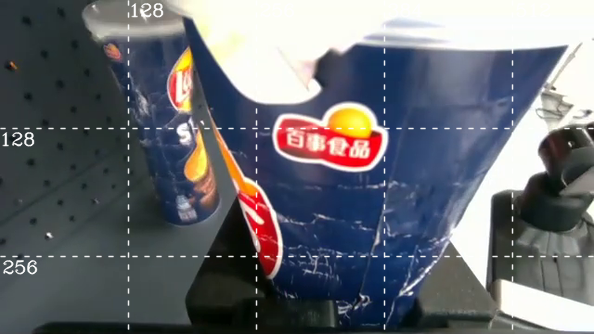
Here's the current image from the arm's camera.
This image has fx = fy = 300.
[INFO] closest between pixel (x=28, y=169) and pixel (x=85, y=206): pixel (x=28, y=169)
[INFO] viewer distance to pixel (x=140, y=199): 34.4 centimeters
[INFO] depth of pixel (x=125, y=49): 19.0 centimeters
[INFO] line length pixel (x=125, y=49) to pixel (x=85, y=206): 19.5 centimeters
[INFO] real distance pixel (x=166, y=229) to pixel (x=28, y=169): 12.6 centimeters
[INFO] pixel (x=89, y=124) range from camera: 28.2 centimeters
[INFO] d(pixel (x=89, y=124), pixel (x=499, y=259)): 54.9 centimeters
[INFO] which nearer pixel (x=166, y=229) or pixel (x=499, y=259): pixel (x=166, y=229)
